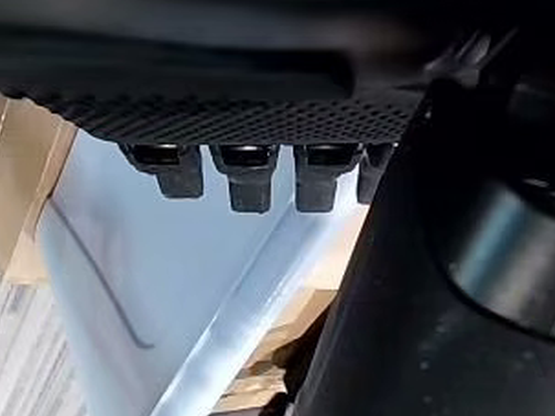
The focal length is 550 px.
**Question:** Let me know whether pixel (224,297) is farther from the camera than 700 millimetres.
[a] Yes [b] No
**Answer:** b

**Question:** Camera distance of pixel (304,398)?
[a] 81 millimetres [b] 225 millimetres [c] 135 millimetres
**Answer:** a

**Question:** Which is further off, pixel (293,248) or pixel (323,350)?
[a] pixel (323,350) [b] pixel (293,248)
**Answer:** b

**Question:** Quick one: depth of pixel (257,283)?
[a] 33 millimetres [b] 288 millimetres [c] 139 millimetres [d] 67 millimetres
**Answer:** b

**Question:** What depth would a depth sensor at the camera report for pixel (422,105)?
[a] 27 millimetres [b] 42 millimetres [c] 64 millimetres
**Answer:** c

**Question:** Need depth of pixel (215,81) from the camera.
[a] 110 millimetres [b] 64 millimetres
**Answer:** b

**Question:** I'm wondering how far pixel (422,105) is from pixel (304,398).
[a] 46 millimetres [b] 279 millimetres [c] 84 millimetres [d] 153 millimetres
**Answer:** a

